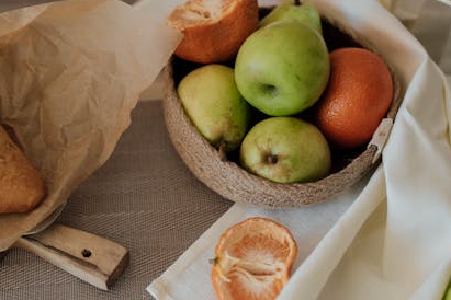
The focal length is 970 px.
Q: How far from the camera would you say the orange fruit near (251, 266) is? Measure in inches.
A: About 25.7 in
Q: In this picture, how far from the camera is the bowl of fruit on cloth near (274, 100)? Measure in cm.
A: About 66.0 cm
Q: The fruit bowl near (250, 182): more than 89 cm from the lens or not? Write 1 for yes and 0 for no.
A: 0
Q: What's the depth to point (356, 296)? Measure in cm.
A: About 65.0 cm
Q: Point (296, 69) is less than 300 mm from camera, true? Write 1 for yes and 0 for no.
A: 0
